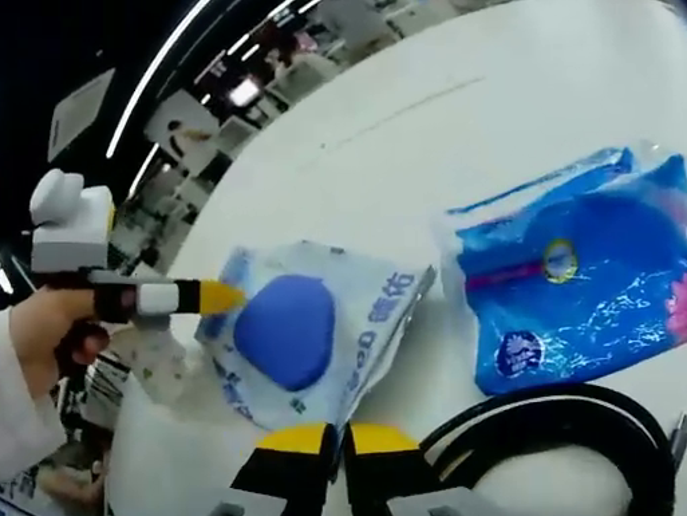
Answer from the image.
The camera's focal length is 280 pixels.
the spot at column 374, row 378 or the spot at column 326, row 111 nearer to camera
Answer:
the spot at column 374, row 378
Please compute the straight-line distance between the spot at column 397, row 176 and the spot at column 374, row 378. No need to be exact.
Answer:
approx. 7 inches
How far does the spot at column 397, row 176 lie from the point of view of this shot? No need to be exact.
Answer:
approx. 9 inches
